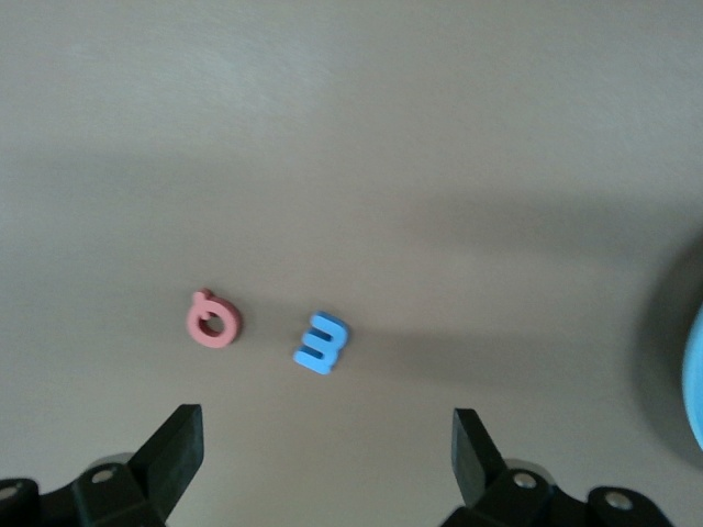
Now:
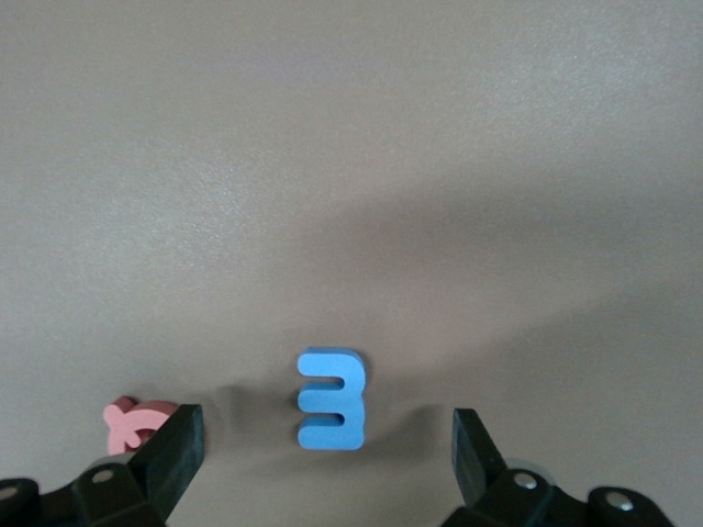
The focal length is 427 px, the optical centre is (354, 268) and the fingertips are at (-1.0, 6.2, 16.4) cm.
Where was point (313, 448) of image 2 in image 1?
[300, 364]
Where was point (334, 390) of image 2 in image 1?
[324, 340]
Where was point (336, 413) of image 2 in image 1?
[320, 352]
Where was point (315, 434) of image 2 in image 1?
[305, 357]
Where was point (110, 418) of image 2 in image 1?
[196, 299]
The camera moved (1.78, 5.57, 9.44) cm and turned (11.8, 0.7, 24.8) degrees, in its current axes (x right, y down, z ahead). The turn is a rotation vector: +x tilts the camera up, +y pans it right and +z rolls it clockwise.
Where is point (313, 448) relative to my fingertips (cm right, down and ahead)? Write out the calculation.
Match in image 1: (300, 364)
Lens distortion: small
Without the rotation = (300, 364) rotated by (-11.8, -0.7, -24.8) degrees = (359, 476)
Shift in x = 359 − 313 = 46 px
Pixels from centre = 359 − 354 = 5 px
Depth = (focal length × move right − pixels from centre × move ahead) / shift = (427 × 1.78 − 5 × 9.44) / 46 = (760.06 − 47.2) / 46 = 712.86 / 46 = 15.5 cm
Right of the camera = (x − centre x) × depth / focal length = (313 − 354) × 15.5 / 427 = -1.5 cm
Down from the camera = (y − centre y) × depth / focal length = (448 − 268) × 15.5 / 427 = 6.5 cm
Offset = (right, down, depth) − fingertips = (-1.5, 6.5, 15.5) − (-1.0, 6.2, 16.4) = (-0.5, 0.3, -0.9) cm
Between the fingers? yes
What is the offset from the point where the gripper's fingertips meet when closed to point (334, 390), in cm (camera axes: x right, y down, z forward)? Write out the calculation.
Match in image 1: (324, 340)
Lens distortion: small
Without the rotation = (324, 340) rotated by (-11.8, -0.7, -24.8) degrees = (371, 440)
Shift in y = 440 − 390 = 50 px
Pixels from centre = 440 − 268 = 172 px
Depth = (focal length × move down − pixels from centre × move ahead) / shift = (427 × 5.57 − 172 × 9.44) / 50 = (2378.39 − 1623.68) / 50 = 754.71 / 50 = 15.1 cm
Right of the camera = (x − centre x) × depth / focal length = (334 − 354) × 15.1 / 427 = -0.7 cm
Down from the camera = (y − centre y) × depth / focal length = (390 − 268) × 15.1 / 427 = 4.3 cm
Offset = (right, down, depth) − fingertips = (-0.7, 4.3, 15.1) − (-1.0, 6.2, 16.4) = (0.3, -1.9, -1.3) cm
Between the fingers? no
